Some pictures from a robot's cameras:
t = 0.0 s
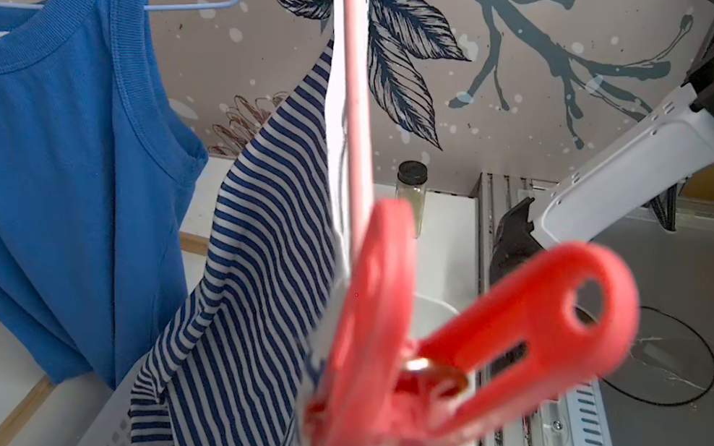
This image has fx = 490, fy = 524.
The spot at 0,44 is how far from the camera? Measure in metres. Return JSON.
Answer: {"value_m": 0.344}
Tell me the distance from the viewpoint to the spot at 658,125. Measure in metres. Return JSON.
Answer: {"value_m": 0.437}
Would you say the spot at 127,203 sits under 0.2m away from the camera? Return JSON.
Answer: {"value": false}
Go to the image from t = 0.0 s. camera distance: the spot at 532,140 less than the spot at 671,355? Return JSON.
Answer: {"value": false}
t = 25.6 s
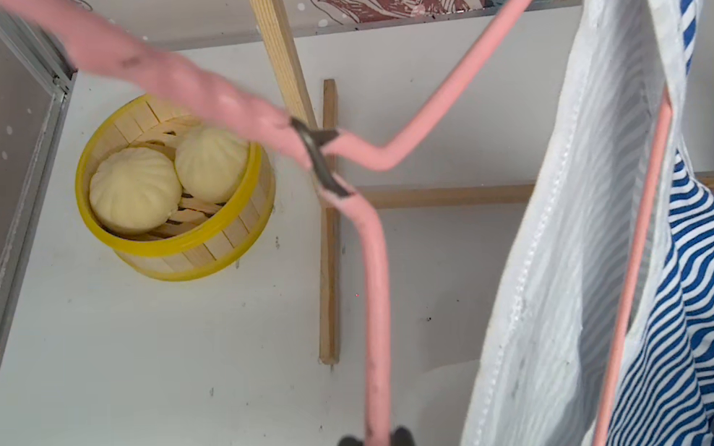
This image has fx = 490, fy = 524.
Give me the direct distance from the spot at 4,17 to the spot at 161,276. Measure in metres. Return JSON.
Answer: {"value_m": 0.347}
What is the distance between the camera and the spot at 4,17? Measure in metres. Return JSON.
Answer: {"value_m": 0.527}
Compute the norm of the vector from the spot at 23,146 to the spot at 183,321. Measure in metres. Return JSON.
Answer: {"value_m": 0.316}
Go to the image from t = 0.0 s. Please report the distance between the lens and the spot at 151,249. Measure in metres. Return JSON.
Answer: {"value_m": 0.426}
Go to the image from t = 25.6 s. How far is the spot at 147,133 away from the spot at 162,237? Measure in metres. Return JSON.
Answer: {"value_m": 0.107}
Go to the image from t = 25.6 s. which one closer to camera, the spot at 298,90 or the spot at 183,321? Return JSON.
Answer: {"value": "spot at 298,90"}
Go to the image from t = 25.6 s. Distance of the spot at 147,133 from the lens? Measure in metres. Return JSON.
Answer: {"value_m": 0.478}
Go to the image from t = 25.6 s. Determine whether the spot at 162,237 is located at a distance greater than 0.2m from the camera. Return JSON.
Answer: {"value": true}
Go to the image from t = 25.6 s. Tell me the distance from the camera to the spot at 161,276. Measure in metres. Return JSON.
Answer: {"value_m": 0.442}
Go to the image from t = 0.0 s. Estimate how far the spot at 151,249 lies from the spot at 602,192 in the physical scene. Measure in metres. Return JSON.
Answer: {"value_m": 0.426}
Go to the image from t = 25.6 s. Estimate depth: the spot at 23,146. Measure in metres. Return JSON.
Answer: {"value_m": 0.566}
